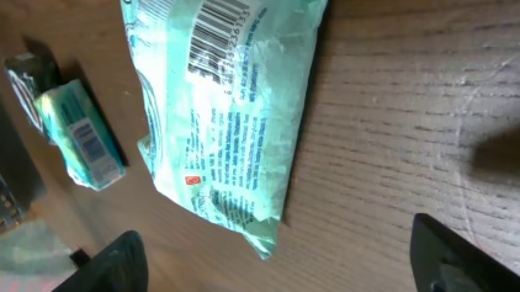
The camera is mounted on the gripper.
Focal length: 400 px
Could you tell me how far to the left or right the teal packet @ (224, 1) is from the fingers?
Left 1.0 centimetres.
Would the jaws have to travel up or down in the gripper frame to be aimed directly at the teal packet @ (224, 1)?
Up.
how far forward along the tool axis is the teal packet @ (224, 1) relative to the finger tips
3.0 centimetres.
